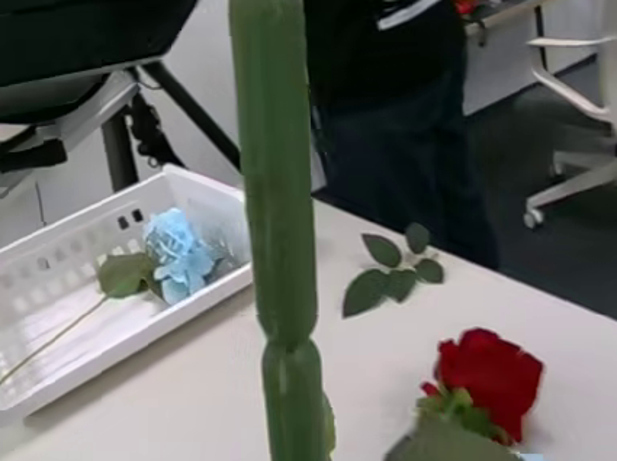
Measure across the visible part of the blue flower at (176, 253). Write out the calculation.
Actual size ≈ 6.7 cm
Opposite edges: (156, 264), (202, 241)
Size in pixels = √((202 - 156)² + (264 - 241)²) = 51 px
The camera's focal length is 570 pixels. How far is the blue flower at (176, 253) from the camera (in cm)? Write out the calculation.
Distance from the camera = focal length · actual size / size in pixels = 570 · 6.7 / 51 = 74.9 cm
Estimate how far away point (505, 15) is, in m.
1.939
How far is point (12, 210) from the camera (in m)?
2.075
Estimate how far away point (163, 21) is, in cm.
17.5
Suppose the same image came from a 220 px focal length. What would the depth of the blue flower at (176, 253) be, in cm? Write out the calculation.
Distance from the camera = focal length · actual size / size in pixels = 220 · 6.7 / 51 = 28.9 cm
